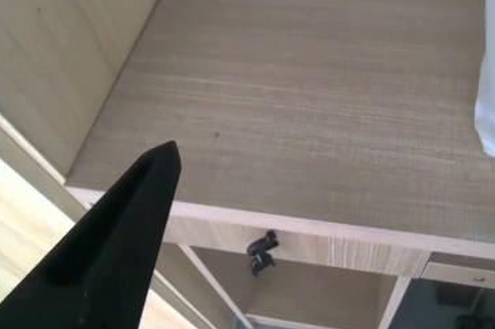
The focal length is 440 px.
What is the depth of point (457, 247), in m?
0.346
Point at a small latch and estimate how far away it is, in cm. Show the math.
Pixel: (256, 251)
Edge pixels: (249, 261), (278, 243)
Apparent span = sqrt((278 - 249)^2 + (261 - 243)^2) = 34 px
Actual span: about 3.3 cm
Distance = focal length * actual span / apparent span = 440 * 3.3 / 34 = 42.7 cm
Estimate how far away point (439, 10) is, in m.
0.467
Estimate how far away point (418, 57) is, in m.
0.434
